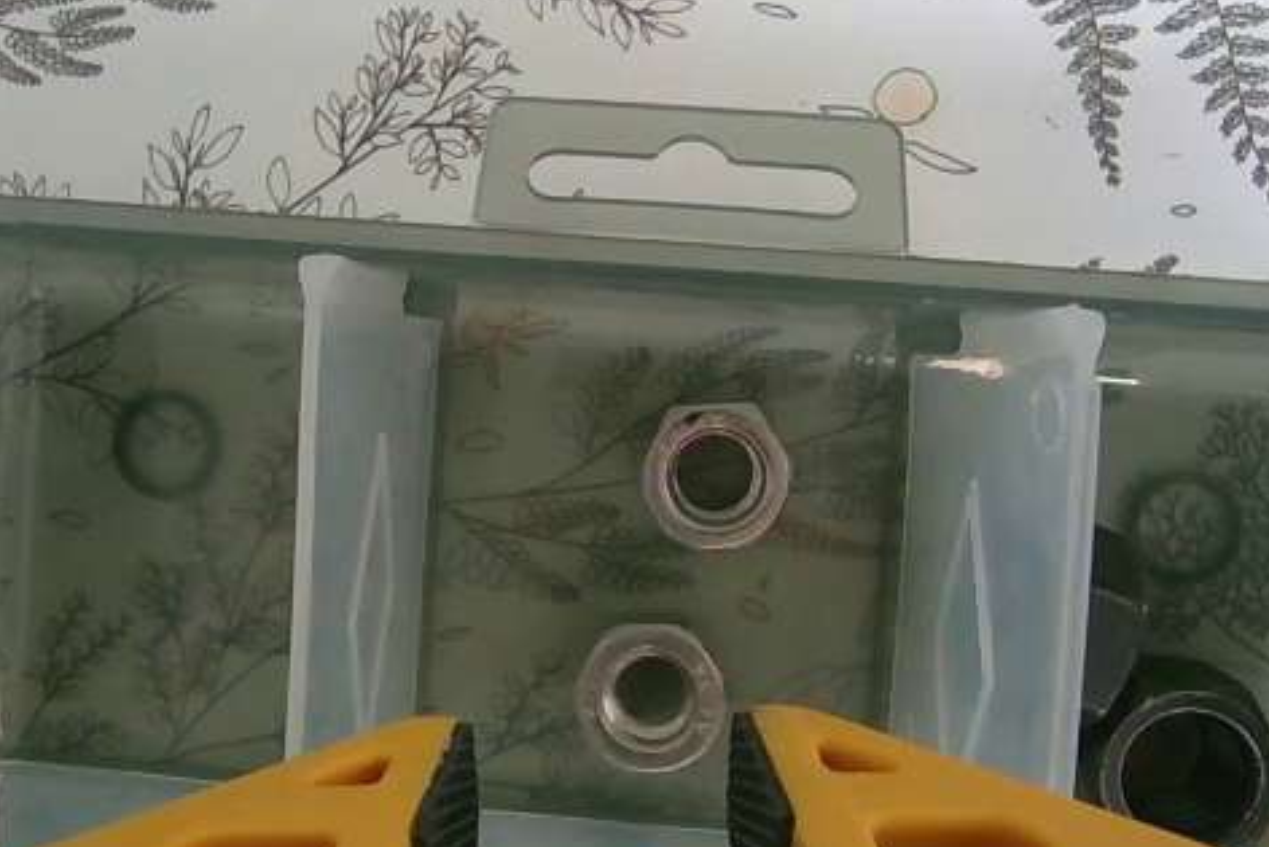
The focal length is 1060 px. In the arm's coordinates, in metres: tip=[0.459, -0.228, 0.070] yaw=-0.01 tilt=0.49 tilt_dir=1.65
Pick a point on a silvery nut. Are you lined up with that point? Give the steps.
Silvery nut: pixel (654, 687)
Where the gripper would land: (623, 634)
Gap right in the image ≈ 0.004 m
Gap up in the image ≈ -0.008 m
Image right, in the arm's axes = (cos(yaw), sin(yaw)) = (cos(-0.01), sin(-0.01)) = (1.000, -0.010)
Image up, in the arm's axes = (-sin(yaw), cos(yaw)) = (0.010, 1.000)
Move = gap right × image right + gap up × image up = 0.004 × (1.000, -0.010) + (-0.008) × (0.010, 1.000) = (0.004, -0.008) m
Target = tip + move = (0.459, -0.228) + (0.004, -0.008) = (0.463, -0.236) m
Distance to move = √(0.004² + (-0.008)²) = 0.009 m
Lined up (within 0.02 m)? 0.009 < 0.02, so yes
